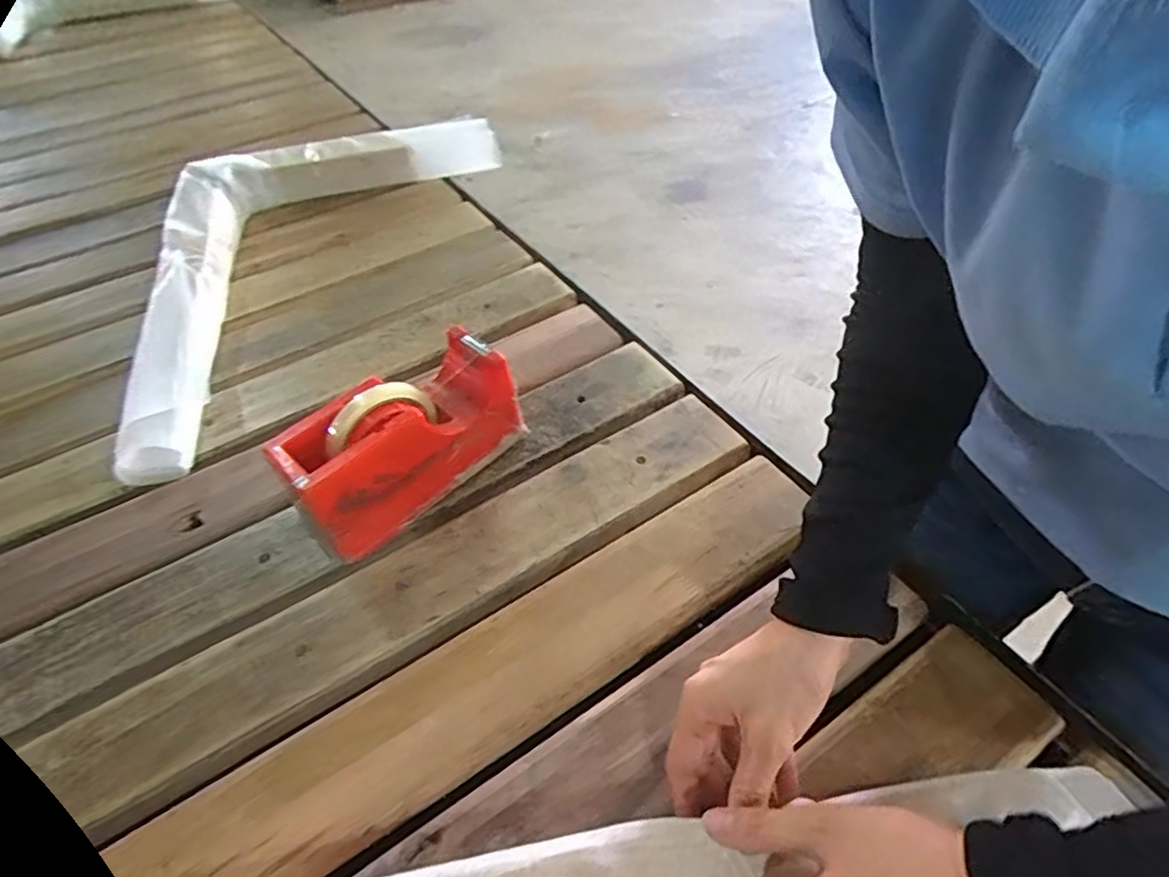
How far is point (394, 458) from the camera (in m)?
0.513
